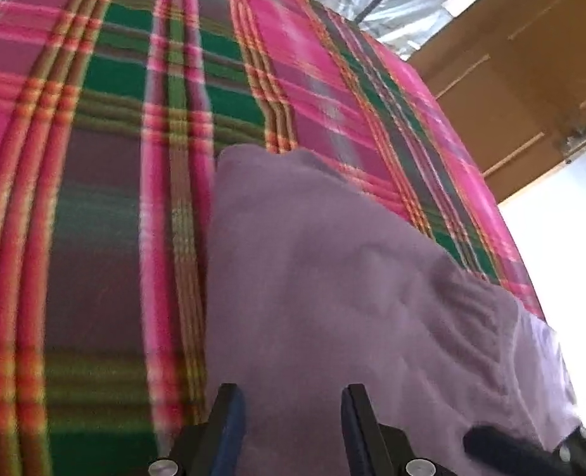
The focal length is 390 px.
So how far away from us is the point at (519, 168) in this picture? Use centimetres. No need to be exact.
129 centimetres
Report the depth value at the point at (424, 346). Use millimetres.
190 millimetres
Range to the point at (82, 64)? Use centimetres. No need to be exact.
18 centimetres
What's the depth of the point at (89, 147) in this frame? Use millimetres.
156 millimetres
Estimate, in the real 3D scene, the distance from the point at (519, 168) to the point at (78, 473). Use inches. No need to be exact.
61 inches
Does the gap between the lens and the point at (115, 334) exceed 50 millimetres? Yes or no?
yes
